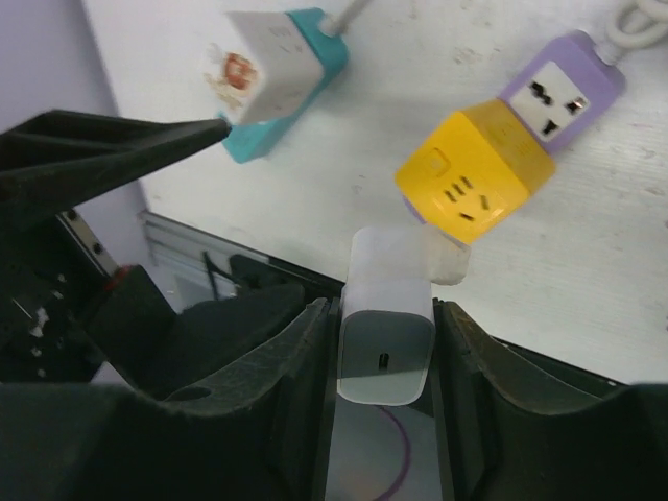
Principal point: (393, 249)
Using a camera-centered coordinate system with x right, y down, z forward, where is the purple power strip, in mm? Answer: (96, -89, 250)
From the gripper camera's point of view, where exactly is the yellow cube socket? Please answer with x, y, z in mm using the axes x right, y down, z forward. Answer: (45, -43, 232)
